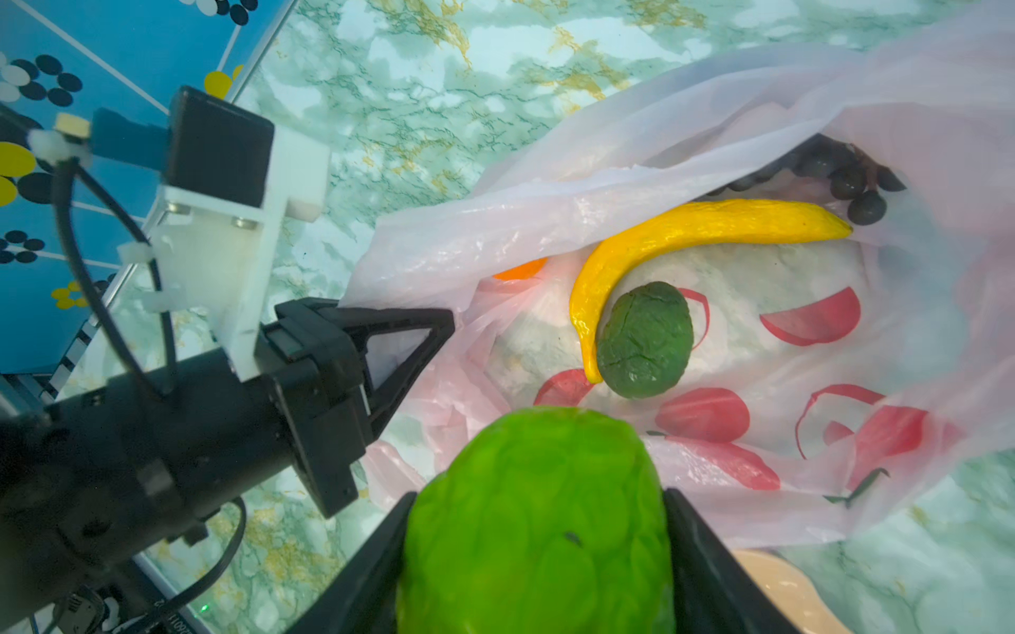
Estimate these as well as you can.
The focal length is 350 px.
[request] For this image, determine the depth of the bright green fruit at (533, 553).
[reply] Approximately 2.5 inches.
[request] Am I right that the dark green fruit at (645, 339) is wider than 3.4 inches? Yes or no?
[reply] No
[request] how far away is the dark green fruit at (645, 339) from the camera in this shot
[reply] About 8.3 inches.
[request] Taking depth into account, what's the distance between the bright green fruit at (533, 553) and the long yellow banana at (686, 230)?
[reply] About 8.5 inches apart.
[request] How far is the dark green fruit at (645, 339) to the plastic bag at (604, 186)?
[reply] Roughly 4.1 inches in a straight line.
